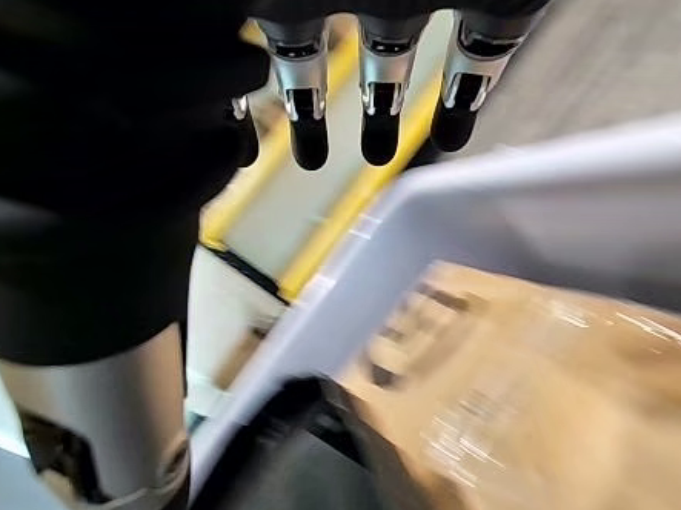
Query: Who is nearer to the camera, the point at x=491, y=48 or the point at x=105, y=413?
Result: point at x=105, y=413
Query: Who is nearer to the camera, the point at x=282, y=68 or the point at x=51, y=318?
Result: point at x=51, y=318
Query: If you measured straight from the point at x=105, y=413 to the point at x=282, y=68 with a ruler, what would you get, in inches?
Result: 4
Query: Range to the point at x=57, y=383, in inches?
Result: 3
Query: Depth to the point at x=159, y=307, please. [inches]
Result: 3
